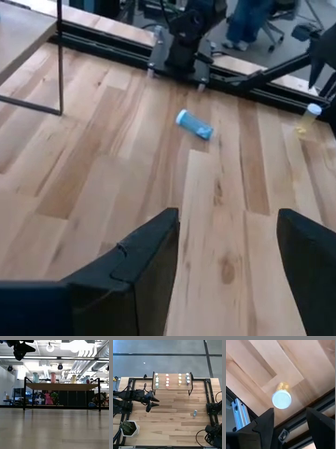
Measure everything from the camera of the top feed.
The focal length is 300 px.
Prompt: Along the gripper's axis, how far is the blue bottle at 194,124 ahead of the jaws? Report lengths in cm.
Response: 41.7 centimetres

Prompt: Would a move to the left bring the gripper in line with the blue bottle at 194,124? Write 1 for yes and 0 for no.
Response: 1

